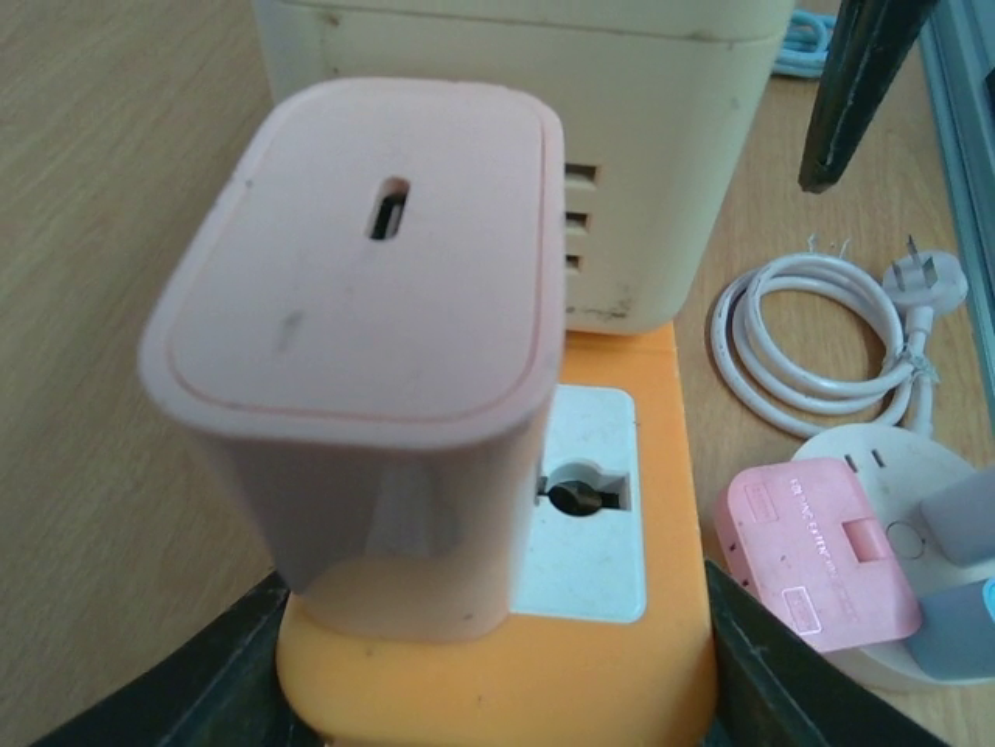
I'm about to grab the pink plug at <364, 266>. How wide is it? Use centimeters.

3.0 cm

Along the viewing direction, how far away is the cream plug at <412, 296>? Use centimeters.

4.5 cm

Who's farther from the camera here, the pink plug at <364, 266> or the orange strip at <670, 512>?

the orange strip

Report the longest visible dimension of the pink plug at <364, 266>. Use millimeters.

54 mm

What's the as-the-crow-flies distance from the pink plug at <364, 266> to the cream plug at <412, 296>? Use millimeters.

5 mm

